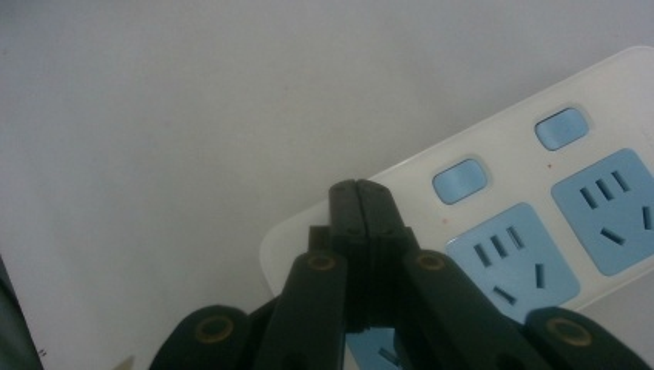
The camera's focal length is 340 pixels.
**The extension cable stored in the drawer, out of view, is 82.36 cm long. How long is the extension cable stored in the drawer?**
82.36 cm

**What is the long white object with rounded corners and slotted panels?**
It is a power strip.

**How much distance separates the camera from the spot at pixel <312, 281> (centimeters)?**
Approximately 6.6 cm

**What's the front-to-back distance from the spot at pixel <424, 324> to the spot at pixel <552, 77>, relative to the camera (centimeters)?**
Approximately 9.0 cm

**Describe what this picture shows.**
A closed dark gripper is over a white power strip with blue sockets and switches, lying on a plain pale surface.

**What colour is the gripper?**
Black or dark grey

**For the spot at pixel <386, 255> and the spot at pixel <50, 238>, whose distance to the camera is larger?**
The spot at pixel <50, 238>

**Looking at this photo, what's the depth of the white power strip near <532, 191> (centimeters)?**
Approximately 11.4 cm

